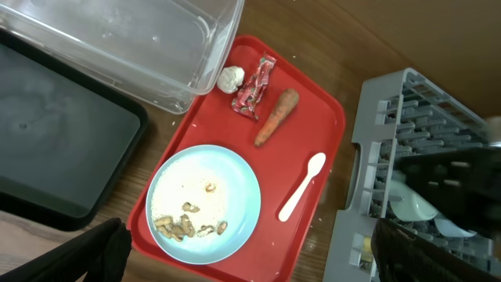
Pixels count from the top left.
Does the TCP fall short of the pale blue plate at (199, 251) after 30 centimeters along its heading? Yes or no?

no

Q: lateral offset of the pale blue plate at (199, 251) from the end effector's fingertips.

Compared with the fingertips, the pale blue plate at (199, 251) sits off to the side by 8.1 centimeters to the left.

From the camera's perspective on the wrist, up or down to point at the pale blue plate at (199, 251)?

To line up on the pale blue plate at (199, 251), the camera view shows the gripper should go down.

